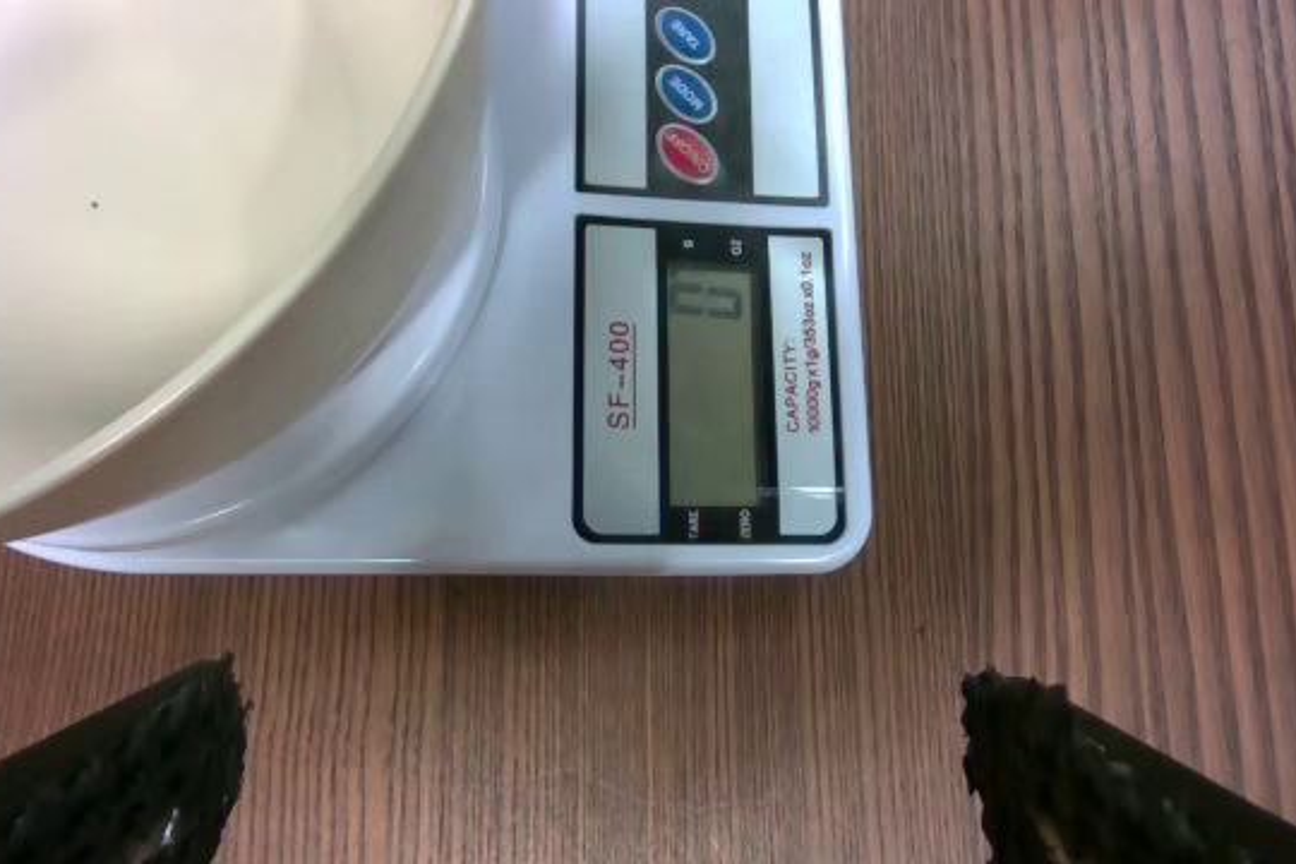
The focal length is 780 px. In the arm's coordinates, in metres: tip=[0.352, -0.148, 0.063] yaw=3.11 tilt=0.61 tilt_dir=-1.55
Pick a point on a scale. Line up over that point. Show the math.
Scale: pixel (598, 418)
Where the gripper would land: (630, 643)
Error right in the picture ≈ -0.006 m
Error up in the picture ≈ 0.046 m
Picture right, in the arm's axes = (cos(yaw), sin(yaw)) = (cos(3.11), sin(3.11)) = (-1.000, 0.032)
Picture up, in the arm's axes = (-sin(yaw), cos(yaw)) = (-0.032, -1.000)
Move = error right × picture right + error up × picture up = -0.006 × (-1.000, 0.032) + 0.046 × (-0.032, -1.000) = (0.005, -0.046) m
Goal = tip + move = (0.352, -0.148) + (0.005, -0.046) = (0.357, -0.194) m
Length of the move = √(0.005² + (-0.046)²) = 0.046 m
Lined up to begin with (within 0.02 m)? 0.046 ≥ 0.02, so no
